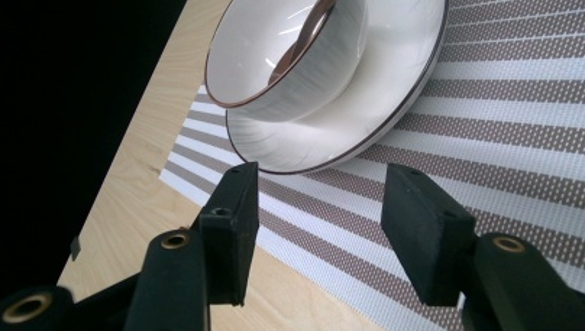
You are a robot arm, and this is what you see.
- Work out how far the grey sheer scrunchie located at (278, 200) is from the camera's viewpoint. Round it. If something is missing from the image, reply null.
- null
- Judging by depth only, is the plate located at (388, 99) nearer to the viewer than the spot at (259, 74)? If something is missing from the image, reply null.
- Yep
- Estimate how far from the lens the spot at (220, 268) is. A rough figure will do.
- The camera sees the spot at (220, 268) at a depth of 74 mm.
